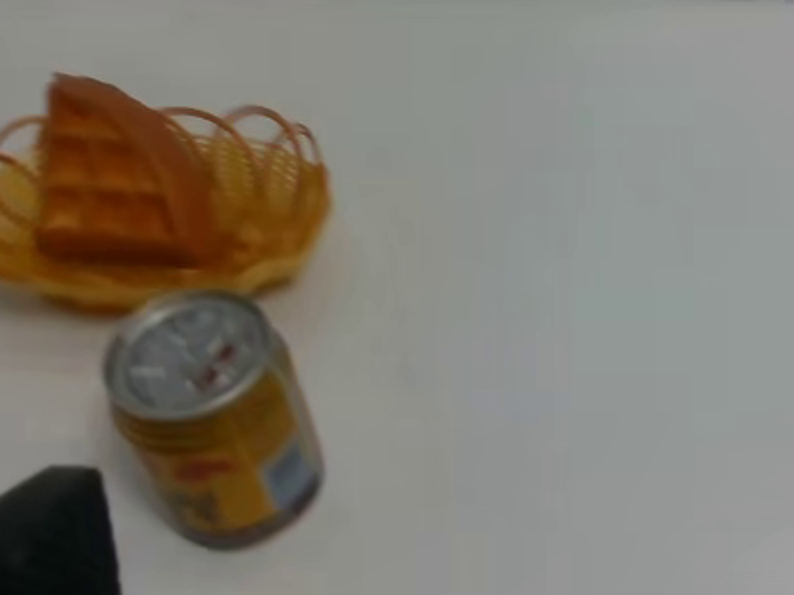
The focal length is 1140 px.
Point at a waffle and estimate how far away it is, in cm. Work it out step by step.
Position in the image: (114, 173)
Endpoints: (126, 94), (126, 265)
Size in the image = 265 - 94 = 171 px
Physical size: about 7.8 cm
Depth = focal length * physical size / size in the image = 1140 * 7.8 / 171 = 52.0 cm
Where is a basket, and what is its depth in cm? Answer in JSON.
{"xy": [278, 192], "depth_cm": 55.1}
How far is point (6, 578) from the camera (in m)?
0.097
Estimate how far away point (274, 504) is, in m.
0.431
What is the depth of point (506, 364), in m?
0.505
